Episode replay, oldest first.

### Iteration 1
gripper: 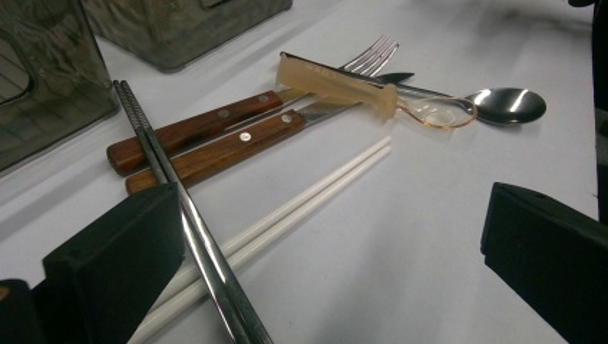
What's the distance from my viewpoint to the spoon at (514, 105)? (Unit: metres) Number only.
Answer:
0.211
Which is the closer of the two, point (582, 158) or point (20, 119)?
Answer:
point (20, 119)
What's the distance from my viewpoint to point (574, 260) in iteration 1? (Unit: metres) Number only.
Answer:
0.061

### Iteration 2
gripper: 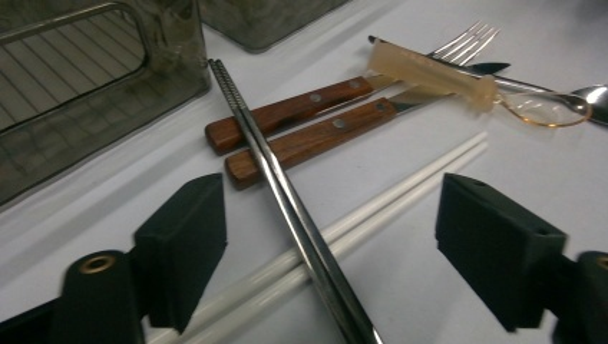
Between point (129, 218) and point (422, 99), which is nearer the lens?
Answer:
point (129, 218)
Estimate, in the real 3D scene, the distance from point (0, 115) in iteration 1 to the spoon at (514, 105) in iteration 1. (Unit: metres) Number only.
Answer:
0.285
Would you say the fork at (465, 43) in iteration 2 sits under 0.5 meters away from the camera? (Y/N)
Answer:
Y
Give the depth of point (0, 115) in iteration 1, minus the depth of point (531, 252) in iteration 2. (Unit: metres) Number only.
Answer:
0.068
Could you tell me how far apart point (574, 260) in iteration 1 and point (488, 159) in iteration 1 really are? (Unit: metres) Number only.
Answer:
0.147
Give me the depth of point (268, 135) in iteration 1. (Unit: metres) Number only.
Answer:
0.171
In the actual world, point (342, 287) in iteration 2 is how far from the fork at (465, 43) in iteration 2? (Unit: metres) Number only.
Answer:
0.212
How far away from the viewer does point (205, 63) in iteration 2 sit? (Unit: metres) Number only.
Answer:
0.170
